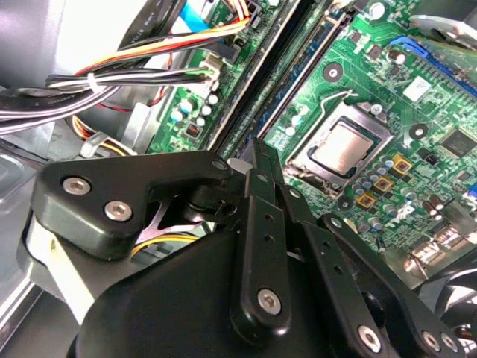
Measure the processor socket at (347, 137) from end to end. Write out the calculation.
Physical size: about 6.5 cm
Edge pixels: (306, 181), (370, 114)
Size in the image = sqrt((370 - 306)^2 + (181 - 114)^2) = 93 px
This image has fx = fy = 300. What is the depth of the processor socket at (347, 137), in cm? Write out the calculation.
Depth = focal length * physical size / size in the image = 300 * 6.5 / 93 = 21.0 cm
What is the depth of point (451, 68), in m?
0.161
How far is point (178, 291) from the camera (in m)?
0.065
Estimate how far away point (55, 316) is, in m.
0.206
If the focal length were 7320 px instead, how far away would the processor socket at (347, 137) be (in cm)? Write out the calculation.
Depth = focal length * physical size / size in the image = 7320 * 6.5 / 93 = 511.6 cm
